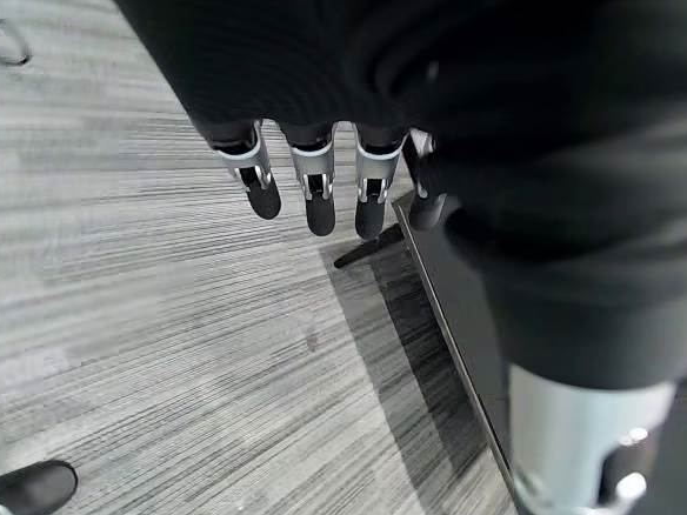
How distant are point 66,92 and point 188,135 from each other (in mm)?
176

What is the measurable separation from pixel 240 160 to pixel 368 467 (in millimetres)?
717

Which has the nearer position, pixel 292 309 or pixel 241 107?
pixel 241 107

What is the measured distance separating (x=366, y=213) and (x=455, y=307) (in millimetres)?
499

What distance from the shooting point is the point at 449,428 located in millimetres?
879

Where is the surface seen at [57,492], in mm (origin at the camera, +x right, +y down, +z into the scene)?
(-327, 269, 414)

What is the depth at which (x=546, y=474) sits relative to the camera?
0.237 feet

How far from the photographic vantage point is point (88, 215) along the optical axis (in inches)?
21.84

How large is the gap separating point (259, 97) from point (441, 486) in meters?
0.950

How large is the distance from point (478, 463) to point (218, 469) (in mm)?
692

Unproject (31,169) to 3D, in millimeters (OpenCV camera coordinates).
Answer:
(-433, -120, 538)

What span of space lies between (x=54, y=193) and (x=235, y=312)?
0.301 m

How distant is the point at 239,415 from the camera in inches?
22.68

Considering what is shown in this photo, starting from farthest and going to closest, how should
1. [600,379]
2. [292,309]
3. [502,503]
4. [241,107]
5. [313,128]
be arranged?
[502,503] → [292,309] → [313,128] → [241,107] → [600,379]

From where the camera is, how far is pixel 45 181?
1.780ft

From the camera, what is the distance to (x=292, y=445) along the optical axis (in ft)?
2.020

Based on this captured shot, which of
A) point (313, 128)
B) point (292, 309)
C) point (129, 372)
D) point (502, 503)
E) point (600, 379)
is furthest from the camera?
point (502, 503)

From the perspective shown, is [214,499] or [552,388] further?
[214,499]

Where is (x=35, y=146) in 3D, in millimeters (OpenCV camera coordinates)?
(-436, -156, 551)

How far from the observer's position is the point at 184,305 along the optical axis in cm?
58.2

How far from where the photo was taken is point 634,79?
40 mm

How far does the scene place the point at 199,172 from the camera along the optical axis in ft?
2.201
